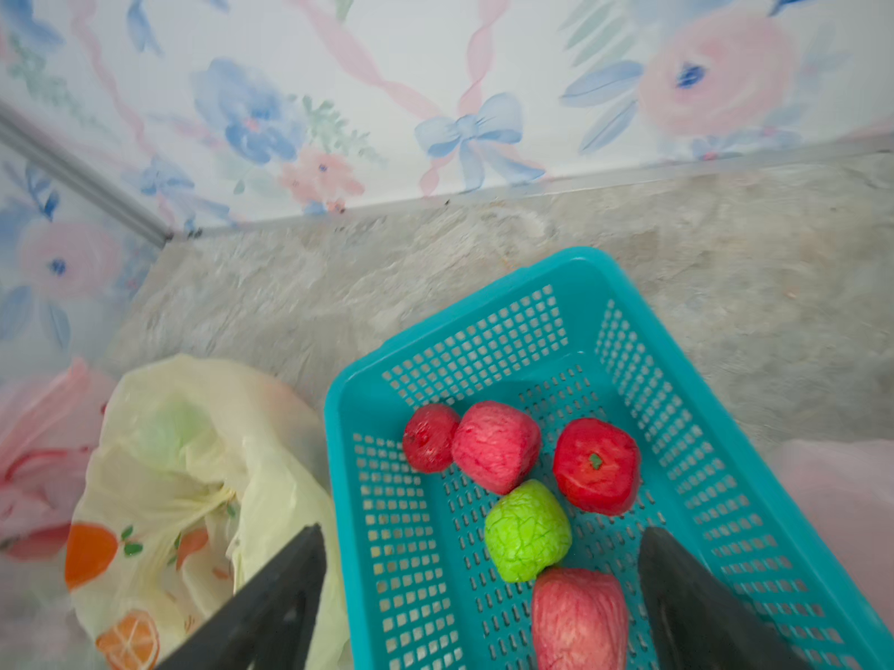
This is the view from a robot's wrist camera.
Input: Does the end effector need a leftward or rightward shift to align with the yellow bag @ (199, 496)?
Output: Left!
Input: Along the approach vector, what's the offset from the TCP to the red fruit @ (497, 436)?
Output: Still 18.2 cm.
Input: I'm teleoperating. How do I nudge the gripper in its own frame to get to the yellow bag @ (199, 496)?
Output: Shift 31.4 cm to the left, 23.5 cm down and 22.1 cm forward.
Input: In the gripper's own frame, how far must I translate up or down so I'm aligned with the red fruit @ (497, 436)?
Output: In the tool frame, the vertical correction needed to align with the red fruit @ (497, 436) is 12.2 cm down.
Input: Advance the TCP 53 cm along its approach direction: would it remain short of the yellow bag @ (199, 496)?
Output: no
